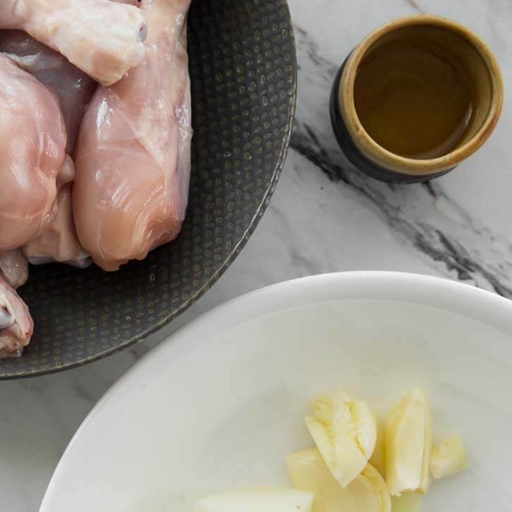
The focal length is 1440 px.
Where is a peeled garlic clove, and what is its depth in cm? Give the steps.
Pixel: (409, 445)
Edges: (404, 493), (415, 388)
Size in the image = √((415 − 404)² + (493 − 388)²) = 106 px
Physical size ≈ 3.6 cm
Distance from the camera = focal length × physical size / size in the image = 1440 × 3.6 / 106 = 48.9 cm
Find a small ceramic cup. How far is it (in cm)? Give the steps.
Pixel: (464, 71)
Edges: (345, 155), (486, 46)
Size in the image = √((486 − 345)² + (155 − 46)²) = 178 px
Physical size ≈ 5.9 cm
Distance from the camera = focal length × physical size / size in the image = 1440 × 5.9 / 178 = 47.7 cm
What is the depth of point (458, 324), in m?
0.488
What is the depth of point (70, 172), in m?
0.461
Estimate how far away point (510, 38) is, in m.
0.511
